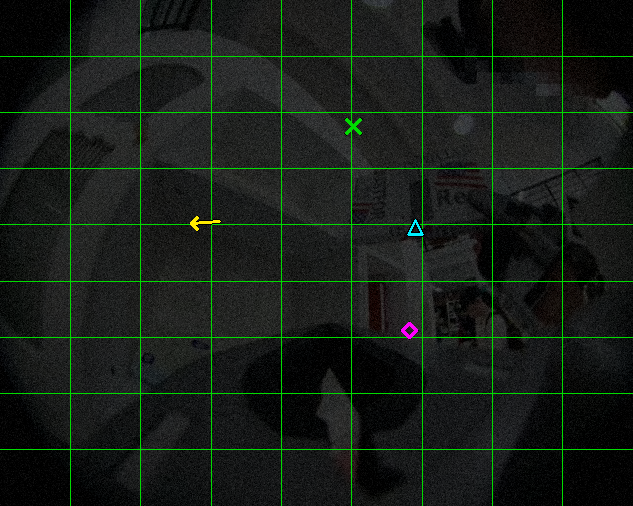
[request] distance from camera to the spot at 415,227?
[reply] Looks like 215 mm.
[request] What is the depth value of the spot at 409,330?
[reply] 430 mm or so.
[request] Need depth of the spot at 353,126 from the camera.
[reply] Somewhere near 3041 mm.
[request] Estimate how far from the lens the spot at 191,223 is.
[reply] 262 mm.
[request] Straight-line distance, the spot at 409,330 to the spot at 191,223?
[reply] 694 mm or so.
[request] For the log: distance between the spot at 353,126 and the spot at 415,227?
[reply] approx 4221 mm
